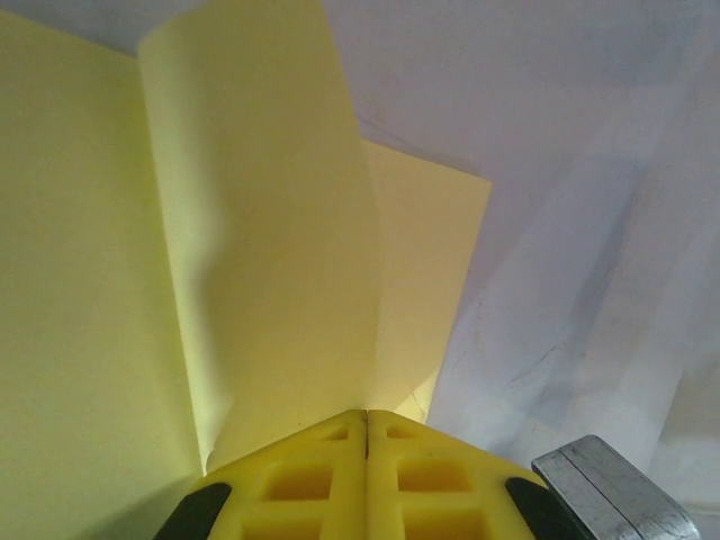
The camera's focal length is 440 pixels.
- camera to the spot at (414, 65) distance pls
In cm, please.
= 7.7
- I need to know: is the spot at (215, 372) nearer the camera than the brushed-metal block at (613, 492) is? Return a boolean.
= true
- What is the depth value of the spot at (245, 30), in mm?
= 55
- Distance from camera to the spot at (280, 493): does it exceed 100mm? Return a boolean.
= false
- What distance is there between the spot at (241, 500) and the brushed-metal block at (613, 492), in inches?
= 4.2
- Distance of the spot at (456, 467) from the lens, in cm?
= 7.1
